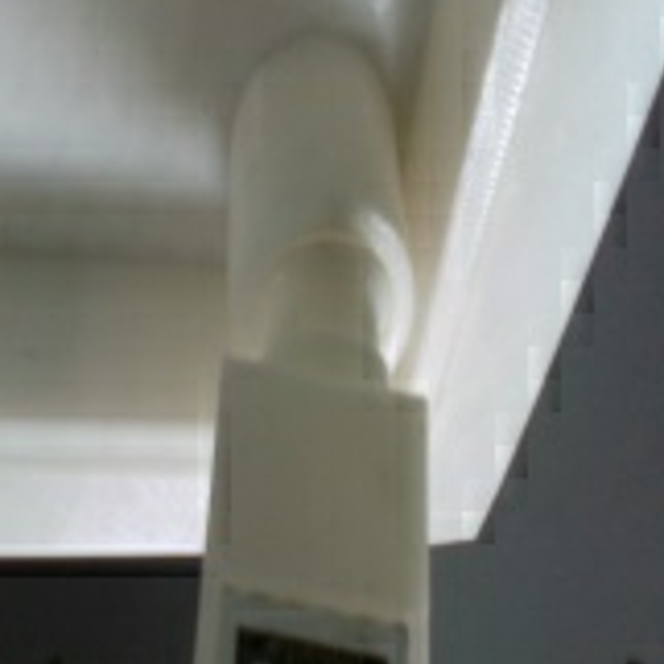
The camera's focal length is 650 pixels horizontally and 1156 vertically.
Query: What is the distance between pixel <208, 633> and the panel seen at <84, 290>, measured point to point in centimeters? Format: JSON
Result: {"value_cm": 6.7}
Query: Pixel <517, 76> — depth in centimeters? Format: JSON
Result: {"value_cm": 9.7}
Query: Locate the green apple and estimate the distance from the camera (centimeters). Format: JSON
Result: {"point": null, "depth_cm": null}
Query: Give the depth of pixel <546, 129> relative to the camera. (Unit: centimeters) Format: JSON
Result: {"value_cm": 10.3}
